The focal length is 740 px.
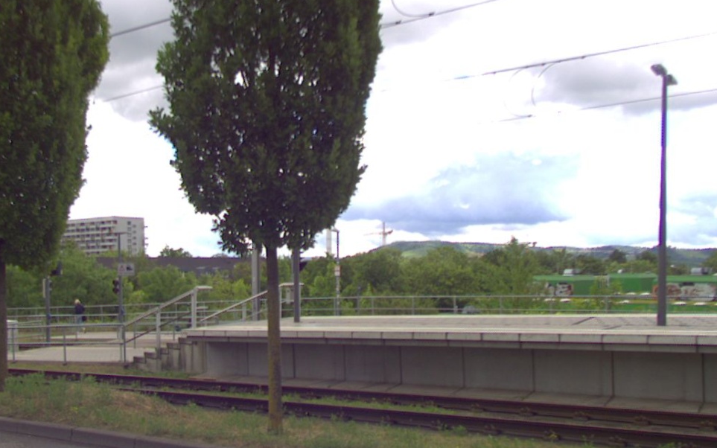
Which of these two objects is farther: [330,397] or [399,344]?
[399,344]

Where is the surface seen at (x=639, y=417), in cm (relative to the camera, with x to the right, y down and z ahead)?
(376, 258, 1068)

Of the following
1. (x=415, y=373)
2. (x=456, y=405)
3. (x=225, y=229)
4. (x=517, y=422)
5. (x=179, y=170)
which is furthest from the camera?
(x=415, y=373)

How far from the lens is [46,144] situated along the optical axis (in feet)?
35.5

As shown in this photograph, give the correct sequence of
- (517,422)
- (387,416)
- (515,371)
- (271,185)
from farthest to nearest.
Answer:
(515,371) → (387,416) → (517,422) → (271,185)

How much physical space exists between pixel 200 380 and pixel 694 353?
8.47 meters

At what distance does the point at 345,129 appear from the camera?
806cm

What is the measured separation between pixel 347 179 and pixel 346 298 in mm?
21645

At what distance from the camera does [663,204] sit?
44.6 feet

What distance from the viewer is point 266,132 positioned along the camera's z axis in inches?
305

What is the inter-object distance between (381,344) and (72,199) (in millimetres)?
6043

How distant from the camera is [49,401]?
8521mm

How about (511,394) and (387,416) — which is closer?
(387,416)

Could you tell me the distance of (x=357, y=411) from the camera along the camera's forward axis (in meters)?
11.0

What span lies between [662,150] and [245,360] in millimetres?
8640

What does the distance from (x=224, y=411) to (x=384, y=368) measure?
11.4 ft

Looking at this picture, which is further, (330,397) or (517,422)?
(330,397)

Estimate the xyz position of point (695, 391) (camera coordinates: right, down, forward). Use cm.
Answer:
(485, 241, 1166)

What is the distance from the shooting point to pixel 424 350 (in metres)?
13.7

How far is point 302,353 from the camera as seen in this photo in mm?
14912

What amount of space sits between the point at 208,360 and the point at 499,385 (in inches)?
256

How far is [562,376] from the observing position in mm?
12506

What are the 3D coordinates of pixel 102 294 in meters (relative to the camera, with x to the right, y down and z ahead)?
(-15.96, 4.19, 44.53)
